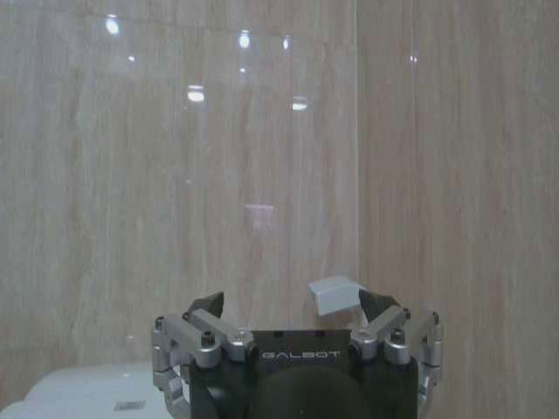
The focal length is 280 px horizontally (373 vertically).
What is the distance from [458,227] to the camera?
41.6 cm

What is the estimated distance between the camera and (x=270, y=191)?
2.444ft

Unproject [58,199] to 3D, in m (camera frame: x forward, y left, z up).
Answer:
(0.670, 0.539, 0.027)

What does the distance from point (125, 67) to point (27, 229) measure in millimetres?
370

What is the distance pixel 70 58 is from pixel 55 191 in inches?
9.58

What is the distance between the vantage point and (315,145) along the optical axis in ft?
2.551

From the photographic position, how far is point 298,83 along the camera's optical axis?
795mm

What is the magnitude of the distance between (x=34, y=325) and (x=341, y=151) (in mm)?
817

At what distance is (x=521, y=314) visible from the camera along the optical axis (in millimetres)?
319

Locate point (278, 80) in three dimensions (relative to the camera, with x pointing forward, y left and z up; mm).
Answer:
(788, 12, 281)

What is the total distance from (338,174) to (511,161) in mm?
458

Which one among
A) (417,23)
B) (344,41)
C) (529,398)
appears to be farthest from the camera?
(344,41)

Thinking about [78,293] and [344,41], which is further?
[344,41]

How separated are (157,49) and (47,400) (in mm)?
598

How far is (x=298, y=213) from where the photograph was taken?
74.7 cm

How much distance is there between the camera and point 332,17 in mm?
795

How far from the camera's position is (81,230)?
667mm

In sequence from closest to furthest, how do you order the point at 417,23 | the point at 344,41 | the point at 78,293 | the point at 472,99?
the point at 472,99, the point at 417,23, the point at 78,293, the point at 344,41

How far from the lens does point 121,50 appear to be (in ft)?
2.272

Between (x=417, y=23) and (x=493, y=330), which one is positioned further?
(x=417, y=23)

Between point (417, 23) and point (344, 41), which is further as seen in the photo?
point (344, 41)

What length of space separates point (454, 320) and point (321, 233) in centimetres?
37.2

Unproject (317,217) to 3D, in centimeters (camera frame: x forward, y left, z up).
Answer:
(75.2, -9.3, -0.7)
